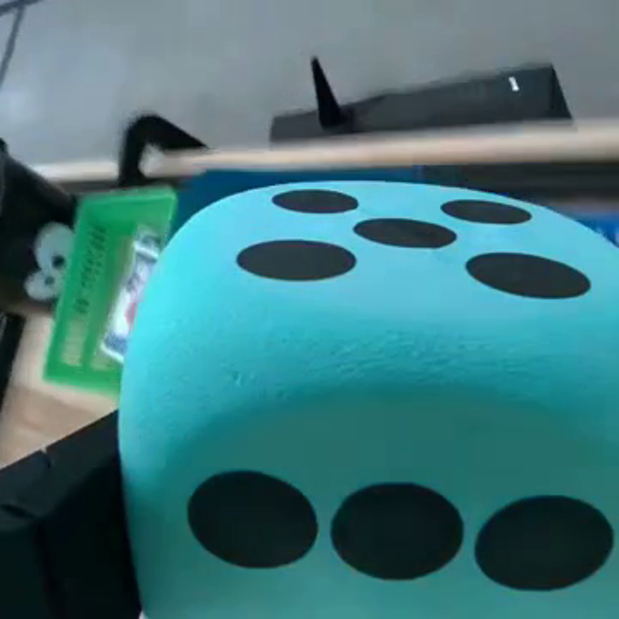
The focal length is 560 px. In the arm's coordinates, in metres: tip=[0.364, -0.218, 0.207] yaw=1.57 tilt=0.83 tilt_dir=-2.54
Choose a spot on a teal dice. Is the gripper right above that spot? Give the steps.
Teal dice: at (411, 423)
Where the gripper would land: (384, 406)
Error right in the picture ≈ 0.024 m
Error up in the picture ≈ -0.008 m
Picture right, in the arm's axes = (cos(yaw), sin(yaw)) = (cos(1.57), sin(1.57)) = (0.001, 1.000)
Picture up, in the arm's axes = (-sin(yaw), cos(yaw)) = (-1.000, 0.001)
Move = error right × picture right + error up × picture up = 0.024 × (0.001, 1.000) + (-0.008) × (-1.000, 0.001) = (0.008, 0.024) m
Goal = tip + move = (0.364, -0.218) + (0.008, 0.024) = (0.372, -0.194) m
Length of the move = √(0.008² + 0.024²) = 0.025 m
Lined up (within 0.02 m)? 0.025 ≥ 0.02, so no
